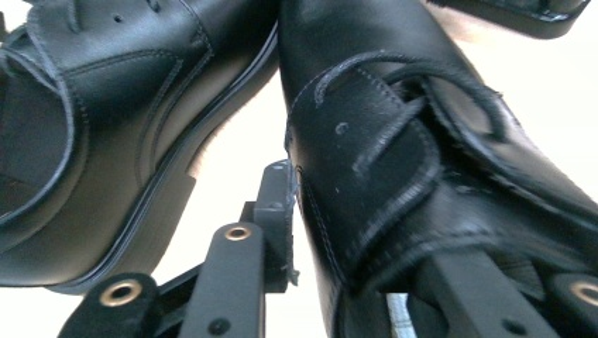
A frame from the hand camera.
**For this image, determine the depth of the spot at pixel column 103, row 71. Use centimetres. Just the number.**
12.7

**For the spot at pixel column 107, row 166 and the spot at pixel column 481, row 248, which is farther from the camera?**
spot at pixel column 107, row 166

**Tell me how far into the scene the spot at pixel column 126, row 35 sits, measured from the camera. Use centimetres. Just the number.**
13.2

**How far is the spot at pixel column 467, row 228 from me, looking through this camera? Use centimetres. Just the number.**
6.6

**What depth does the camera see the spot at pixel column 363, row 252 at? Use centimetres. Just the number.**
7.0

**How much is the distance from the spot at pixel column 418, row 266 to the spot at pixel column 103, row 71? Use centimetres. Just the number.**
13.8

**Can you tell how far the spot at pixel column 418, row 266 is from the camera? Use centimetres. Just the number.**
6.5

